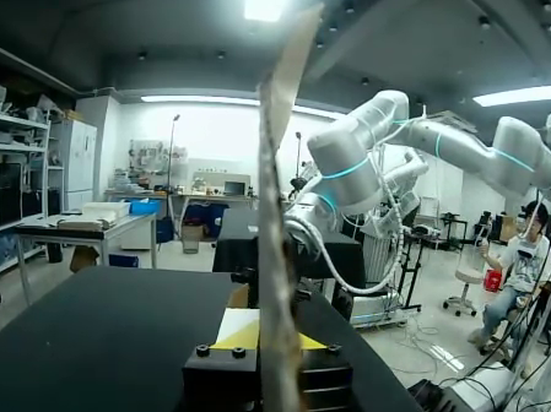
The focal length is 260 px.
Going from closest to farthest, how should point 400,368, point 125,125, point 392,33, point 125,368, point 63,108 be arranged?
1. point 125,368
2. point 400,368
3. point 392,33
4. point 63,108
5. point 125,125

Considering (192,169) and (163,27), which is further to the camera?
(192,169)

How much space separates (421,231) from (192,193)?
339.7cm

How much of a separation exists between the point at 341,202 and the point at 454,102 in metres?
4.992

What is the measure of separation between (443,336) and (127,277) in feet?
7.107

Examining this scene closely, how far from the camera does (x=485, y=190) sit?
14.880ft

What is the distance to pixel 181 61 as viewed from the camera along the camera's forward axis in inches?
151.77

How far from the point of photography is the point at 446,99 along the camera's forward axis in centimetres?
391.7

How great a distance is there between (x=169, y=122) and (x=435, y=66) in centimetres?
460.9

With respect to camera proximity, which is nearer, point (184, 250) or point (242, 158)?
point (184, 250)

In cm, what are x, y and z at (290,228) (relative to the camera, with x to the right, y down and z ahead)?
(2.6, 4.0, 45.3)

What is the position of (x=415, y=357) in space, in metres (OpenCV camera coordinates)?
(0.958, 0.983, 1.325)

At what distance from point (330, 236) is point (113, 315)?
3.963 ft

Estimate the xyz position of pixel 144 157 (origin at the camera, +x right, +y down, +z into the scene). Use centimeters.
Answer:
(-233.1, -92.1, 415.9)

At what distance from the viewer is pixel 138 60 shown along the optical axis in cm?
366.6

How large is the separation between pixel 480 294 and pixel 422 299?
3.374ft

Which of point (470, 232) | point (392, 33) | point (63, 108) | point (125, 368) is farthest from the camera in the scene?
point (470, 232)

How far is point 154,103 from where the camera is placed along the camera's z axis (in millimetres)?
4164

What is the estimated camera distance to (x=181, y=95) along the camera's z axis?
3.962 m

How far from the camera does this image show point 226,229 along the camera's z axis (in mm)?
1380

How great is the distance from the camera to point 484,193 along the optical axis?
14.880 ft

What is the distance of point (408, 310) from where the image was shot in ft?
6.553

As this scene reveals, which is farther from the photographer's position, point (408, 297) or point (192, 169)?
point (192, 169)
